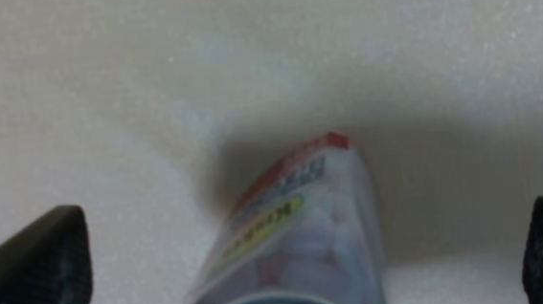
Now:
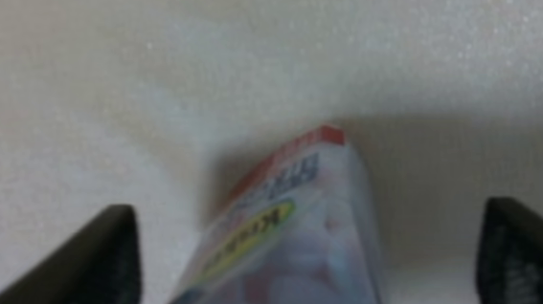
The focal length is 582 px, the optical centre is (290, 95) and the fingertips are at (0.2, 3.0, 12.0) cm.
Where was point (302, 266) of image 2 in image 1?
[311, 251]
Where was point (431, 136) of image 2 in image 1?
[428, 142]
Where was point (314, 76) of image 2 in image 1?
[320, 87]
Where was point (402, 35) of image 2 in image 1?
[401, 50]
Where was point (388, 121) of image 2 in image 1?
[388, 128]
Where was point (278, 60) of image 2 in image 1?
[286, 72]
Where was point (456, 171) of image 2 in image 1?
[452, 175]
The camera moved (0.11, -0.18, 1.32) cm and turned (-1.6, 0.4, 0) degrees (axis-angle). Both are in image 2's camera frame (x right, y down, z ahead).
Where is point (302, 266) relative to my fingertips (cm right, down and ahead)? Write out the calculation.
Match in image 1: (311, 251)
Lens distortion: small
Corrected for the turn = (311, 251) rotated by (1.6, -0.4, 0) degrees = (307, 234)
Shift in y = 234 − 266 = -32 px
Pixels from centre = 234 − 95 = 139 px
Depth = (focal length × move down − pixels from centre × move ahead) / shift = (582 × (-0.18) − 139 × 1.32) / (-32) = (-104.76 − 183.48) / (-32) = -288.24 / (-32) = 9.0 cm
Right of the camera = (x − centre x) × depth / focal length = (302 − 290) × 9.0 / 582 = 0.2 cm
Down from the camera = (y − centre y) × depth / focal length = (266 − 95) × 9.0 / 582 = 2.6 cm
Offset = (right, down, depth) − fingertips = (0.2, 2.6, 9.0) − (0.2, 3.0, 12.0) = (0.0, -0.4, -3.0) cm
Between the fingers? maybe
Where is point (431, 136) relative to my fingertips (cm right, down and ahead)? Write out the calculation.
Match in image 1: (428, 142)
Lens distortion: small
Corrected for the turn = (428, 142) rotated by (1.6, -0.4, 0) degrees = (423, 126)
Shift in y = 126 − 136 = -10 px
Pixels from centre = 126 − 95 = 31 px
Depth = (focal length × move down − pixels from centre × move ahead) / shift = (582 × (-0.18) − 31 × 1.32) / (-10) = (-104.76 − 40.92) / (-10) = -145.68 / (-10) = 14.6 cm
Right of the camera = (x − centre x) × depth / focal length = (431 − 290) × 14.6 / 582 = 3.5 cm
Down from the camera = (y − centre y) × depth / focal length = (136 − 95) × 14.6 / 582 = 1.0 cm
Offset = (right, down, depth) − fingertips = (3.5, 1.0, 14.6) − (0.2, 3.0, 12.0) = (3.3, -2.0, 2.6) cm
Between the fingers? no
